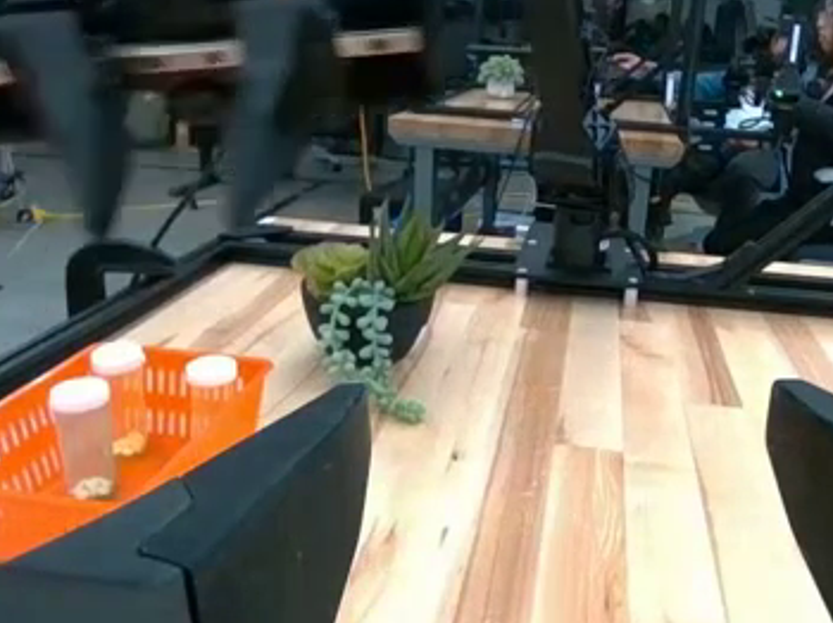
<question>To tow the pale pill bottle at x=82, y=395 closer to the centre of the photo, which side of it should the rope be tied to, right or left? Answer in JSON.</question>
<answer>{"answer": "right"}</answer>
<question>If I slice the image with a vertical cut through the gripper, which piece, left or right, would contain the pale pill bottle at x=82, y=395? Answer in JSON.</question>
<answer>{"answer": "left"}</answer>
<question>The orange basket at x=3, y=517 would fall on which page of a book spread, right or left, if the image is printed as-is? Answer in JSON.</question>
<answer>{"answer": "left"}</answer>
